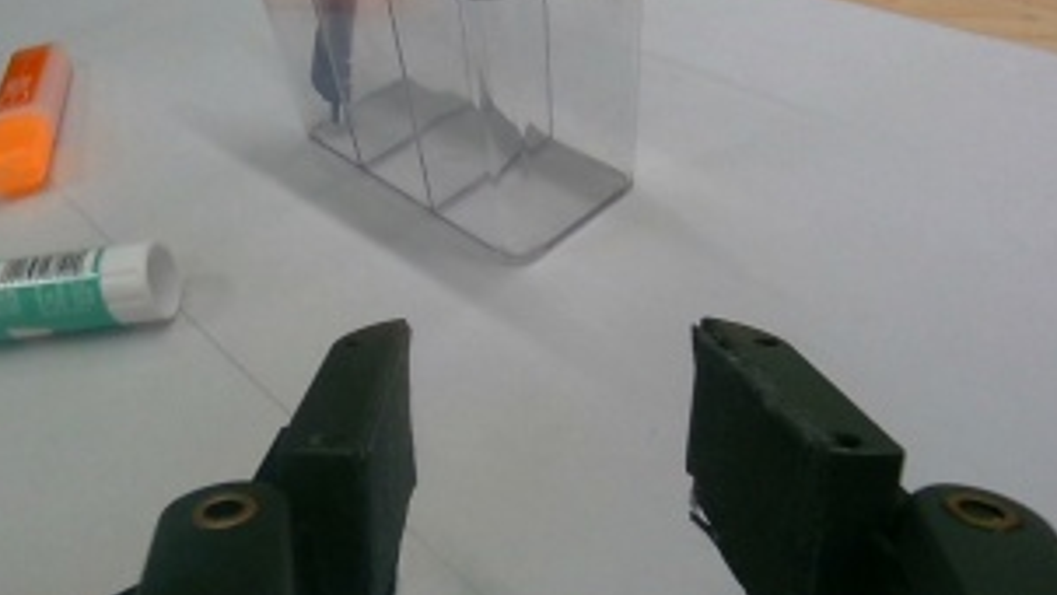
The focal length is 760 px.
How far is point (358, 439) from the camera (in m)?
0.076
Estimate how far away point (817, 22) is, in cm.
32.4
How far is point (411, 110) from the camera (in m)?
0.232
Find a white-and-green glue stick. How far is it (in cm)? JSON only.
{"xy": [8, 302], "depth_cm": 22.8}
